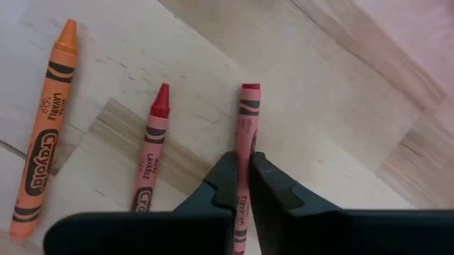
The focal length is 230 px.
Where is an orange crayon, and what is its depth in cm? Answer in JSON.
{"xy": [45, 131], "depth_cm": 8.4}
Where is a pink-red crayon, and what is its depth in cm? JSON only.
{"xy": [247, 127], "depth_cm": 9.4}
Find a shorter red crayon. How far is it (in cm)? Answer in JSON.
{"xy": [150, 149], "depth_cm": 9.2}
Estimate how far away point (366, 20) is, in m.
0.10
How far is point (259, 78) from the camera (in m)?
0.10
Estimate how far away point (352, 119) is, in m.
0.10
